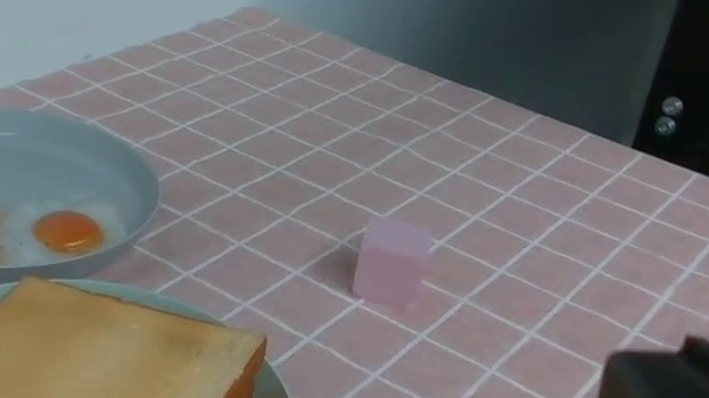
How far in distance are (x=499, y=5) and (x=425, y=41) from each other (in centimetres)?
17.5

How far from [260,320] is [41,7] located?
320 mm

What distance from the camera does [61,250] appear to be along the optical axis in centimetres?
63.8

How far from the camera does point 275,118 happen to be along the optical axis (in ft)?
2.87

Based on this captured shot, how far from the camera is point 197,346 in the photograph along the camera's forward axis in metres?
0.51

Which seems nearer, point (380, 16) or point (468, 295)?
point (468, 295)

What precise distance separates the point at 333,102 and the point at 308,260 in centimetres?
24.4

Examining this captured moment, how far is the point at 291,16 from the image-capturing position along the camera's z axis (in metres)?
1.09

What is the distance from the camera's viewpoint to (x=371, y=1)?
120.4cm

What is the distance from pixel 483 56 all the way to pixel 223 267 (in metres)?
0.90

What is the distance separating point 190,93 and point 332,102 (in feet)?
0.37

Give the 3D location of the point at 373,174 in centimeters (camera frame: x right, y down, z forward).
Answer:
(1.3, -1.7, 83.0)

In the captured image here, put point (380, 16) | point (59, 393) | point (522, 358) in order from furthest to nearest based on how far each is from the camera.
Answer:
point (380, 16), point (522, 358), point (59, 393)

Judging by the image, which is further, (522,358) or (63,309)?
(522,358)

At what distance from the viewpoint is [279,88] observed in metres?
0.93

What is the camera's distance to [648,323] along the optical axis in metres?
0.72

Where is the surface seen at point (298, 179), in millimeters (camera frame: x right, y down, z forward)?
(-37, -13, 797)

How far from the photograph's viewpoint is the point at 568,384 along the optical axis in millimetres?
653

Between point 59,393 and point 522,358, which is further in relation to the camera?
point 522,358

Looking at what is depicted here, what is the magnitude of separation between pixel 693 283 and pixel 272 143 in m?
0.29

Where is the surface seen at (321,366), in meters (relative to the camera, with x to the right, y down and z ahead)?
(-0.017, 0.085, 0.612)

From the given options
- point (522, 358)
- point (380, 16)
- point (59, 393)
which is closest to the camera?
point (59, 393)

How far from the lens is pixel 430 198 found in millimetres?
816
